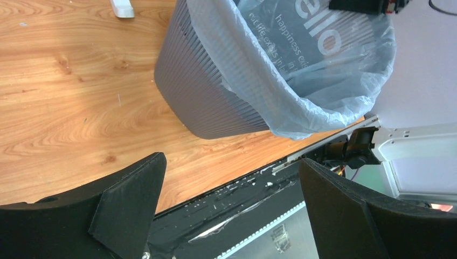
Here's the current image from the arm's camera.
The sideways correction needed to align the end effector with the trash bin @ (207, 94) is 35 mm left.
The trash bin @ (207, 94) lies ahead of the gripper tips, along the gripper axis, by 148 mm.
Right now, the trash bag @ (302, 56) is 285 mm from the gripper tips.
